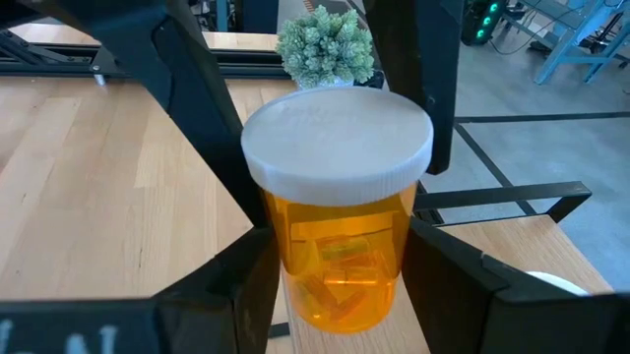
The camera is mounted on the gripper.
closer to camera (the orange medicine bottle at (340, 241) vs the spot at pixel (72, 111))	The orange medicine bottle at (340, 241)
the spot at pixel (331, 140) / the orange medicine bottle at (340, 241) distance	3 centimeters
closer to camera (the spot at pixel (402, 118) vs the spot at pixel (136, 282))	The spot at pixel (402, 118)
the spot at pixel (475, 230) distance to camera	21 centimeters
the spot at pixel (520, 163) range from camera	187 centimeters
